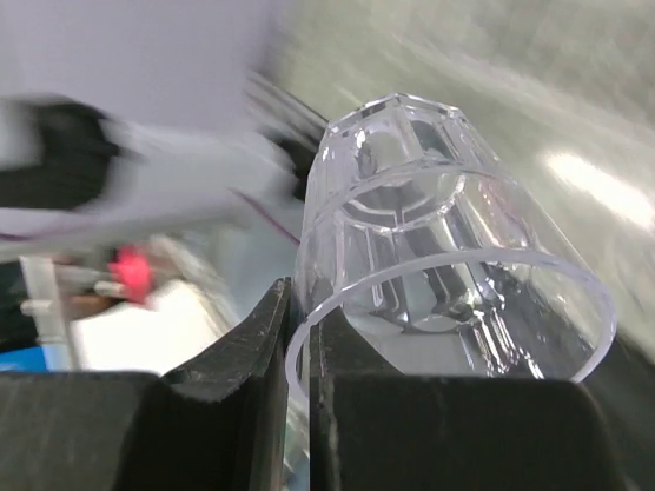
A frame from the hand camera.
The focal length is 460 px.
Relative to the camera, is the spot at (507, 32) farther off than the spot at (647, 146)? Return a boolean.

true

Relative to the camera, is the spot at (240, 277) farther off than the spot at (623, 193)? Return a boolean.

true

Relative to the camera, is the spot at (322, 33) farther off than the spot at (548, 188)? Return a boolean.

true

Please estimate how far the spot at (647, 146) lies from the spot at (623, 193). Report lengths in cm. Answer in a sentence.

The spot at (647, 146) and the spot at (623, 193) sit about 4.3 cm from each other.

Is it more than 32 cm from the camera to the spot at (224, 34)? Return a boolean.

true

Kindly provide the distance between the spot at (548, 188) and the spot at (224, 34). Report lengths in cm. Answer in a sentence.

The Euclidean distance from the spot at (548, 188) to the spot at (224, 34) measures 56.7 cm.

